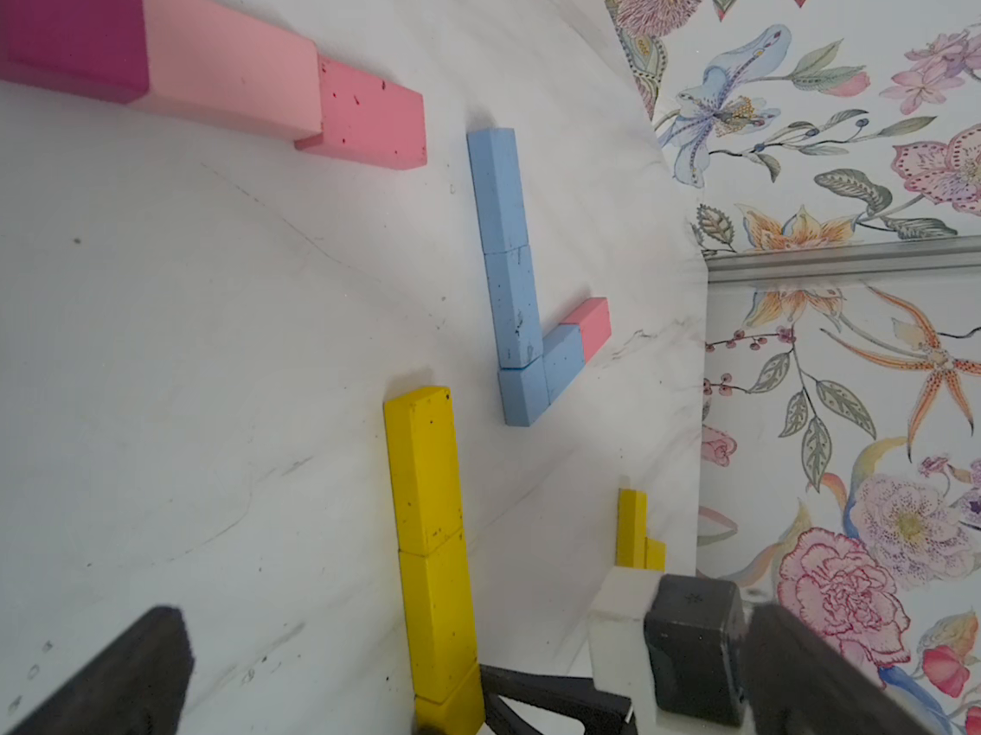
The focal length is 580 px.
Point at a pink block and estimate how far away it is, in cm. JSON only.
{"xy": [369, 111], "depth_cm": 21.8}
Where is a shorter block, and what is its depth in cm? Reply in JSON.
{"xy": [496, 179], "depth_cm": 30.2}
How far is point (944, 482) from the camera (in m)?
0.69
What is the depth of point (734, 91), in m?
0.65
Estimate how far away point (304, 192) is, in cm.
20.9
